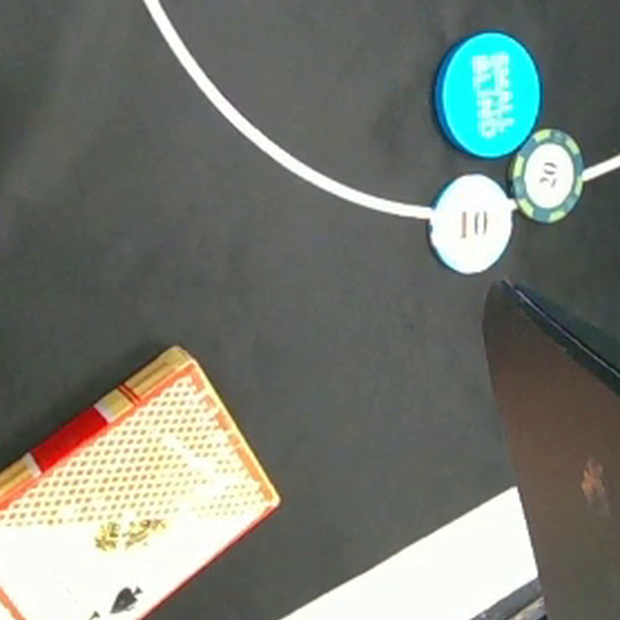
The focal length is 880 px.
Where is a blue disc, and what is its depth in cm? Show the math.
Pixel: (489, 81)
Endpoints: (488, 34), (488, 157)
Apparent span = 157 − 34 = 123 px
Actual span ≈ 5.0 cm
Depth = focal length × actual span / apparent span = 880 × 5.0 / 123 = 35.8 cm
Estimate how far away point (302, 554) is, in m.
0.339
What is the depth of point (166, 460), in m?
0.288
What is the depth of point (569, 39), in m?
0.377
